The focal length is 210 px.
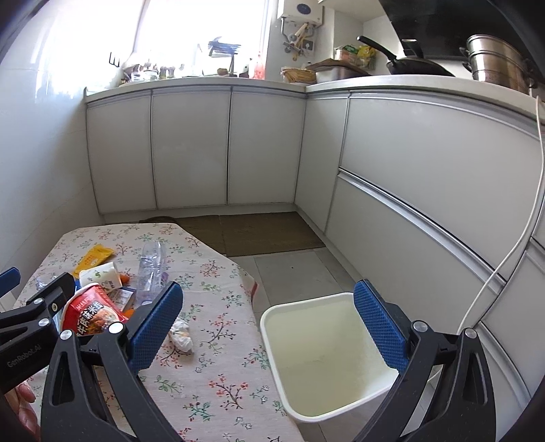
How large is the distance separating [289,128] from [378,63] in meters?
0.869

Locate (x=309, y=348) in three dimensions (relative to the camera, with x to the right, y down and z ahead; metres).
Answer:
(0.095, 0.288, 0.423)

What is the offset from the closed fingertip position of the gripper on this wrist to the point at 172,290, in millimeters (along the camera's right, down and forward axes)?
(-50, -3, -35)

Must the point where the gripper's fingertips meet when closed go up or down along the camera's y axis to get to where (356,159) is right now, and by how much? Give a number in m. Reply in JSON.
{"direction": "up", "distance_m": 0.272}

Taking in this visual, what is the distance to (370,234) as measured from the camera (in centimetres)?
64.7

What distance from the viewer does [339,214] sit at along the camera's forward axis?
0.824 m

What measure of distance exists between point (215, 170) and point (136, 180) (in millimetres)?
434

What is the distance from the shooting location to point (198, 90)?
814 mm

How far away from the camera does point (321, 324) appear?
397 millimetres

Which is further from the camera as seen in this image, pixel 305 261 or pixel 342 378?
pixel 305 261

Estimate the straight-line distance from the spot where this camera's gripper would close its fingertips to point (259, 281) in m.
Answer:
0.677

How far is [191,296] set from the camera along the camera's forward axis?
361mm

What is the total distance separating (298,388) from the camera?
379 mm

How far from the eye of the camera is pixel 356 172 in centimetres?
69.2

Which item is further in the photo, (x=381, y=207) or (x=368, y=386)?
(x=381, y=207)

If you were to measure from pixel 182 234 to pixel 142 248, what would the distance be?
0.122m

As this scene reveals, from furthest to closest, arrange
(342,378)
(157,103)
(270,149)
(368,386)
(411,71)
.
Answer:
(270,149)
(157,103)
(411,71)
(342,378)
(368,386)

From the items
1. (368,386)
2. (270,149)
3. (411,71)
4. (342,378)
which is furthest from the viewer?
(270,149)

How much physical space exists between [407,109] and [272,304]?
74.6 cm

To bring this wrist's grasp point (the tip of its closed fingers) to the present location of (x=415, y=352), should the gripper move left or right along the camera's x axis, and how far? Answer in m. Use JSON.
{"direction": "right", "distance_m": 0.049}

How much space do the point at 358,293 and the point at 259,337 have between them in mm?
258

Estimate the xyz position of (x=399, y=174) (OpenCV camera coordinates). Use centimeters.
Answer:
(37.0, -14.2, 50.1)

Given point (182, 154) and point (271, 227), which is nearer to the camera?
point (182, 154)

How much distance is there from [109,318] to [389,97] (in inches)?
32.25

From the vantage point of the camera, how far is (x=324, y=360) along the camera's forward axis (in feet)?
1.496

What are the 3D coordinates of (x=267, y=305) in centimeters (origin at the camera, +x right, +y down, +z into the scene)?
(-0.6, 27.4, 68.1)

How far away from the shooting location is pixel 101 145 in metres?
0.774
